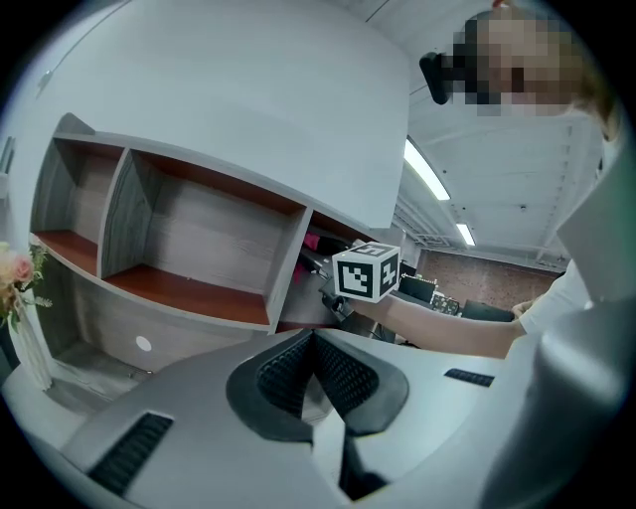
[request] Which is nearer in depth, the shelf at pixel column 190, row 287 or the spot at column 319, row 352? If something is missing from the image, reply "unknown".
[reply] the spot at column 319, row 352
